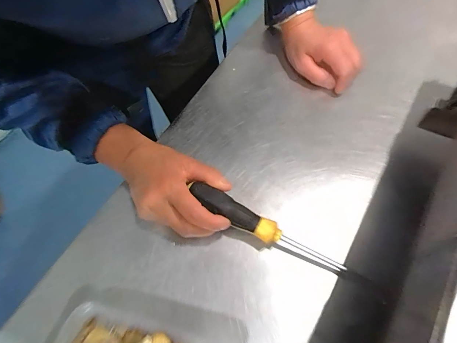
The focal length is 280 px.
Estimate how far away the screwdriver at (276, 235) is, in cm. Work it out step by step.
Edge pixels: (187, 186), (379, 296)
Real size parallel to the image plane ≈ 23.4 cm
Size in the image = √((379 − 187)² + (296 − 186)²) = 221 px
Depth = focal length × real size / size in the image = 280 × 23.4 / 221 = 29.6 cm
